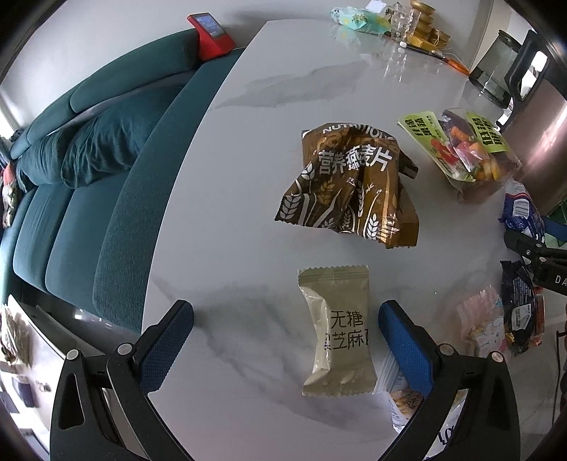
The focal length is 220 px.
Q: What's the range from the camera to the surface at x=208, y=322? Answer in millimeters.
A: 132 millimeters
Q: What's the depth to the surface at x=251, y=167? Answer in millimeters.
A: 178 millimeters
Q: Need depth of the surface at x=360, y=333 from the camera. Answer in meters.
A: 0.103 meters
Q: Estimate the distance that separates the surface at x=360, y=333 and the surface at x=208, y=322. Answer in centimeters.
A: 9.6 centimeters
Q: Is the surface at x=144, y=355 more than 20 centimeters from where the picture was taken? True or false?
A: False
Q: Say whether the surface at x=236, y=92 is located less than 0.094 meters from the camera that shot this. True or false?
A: False
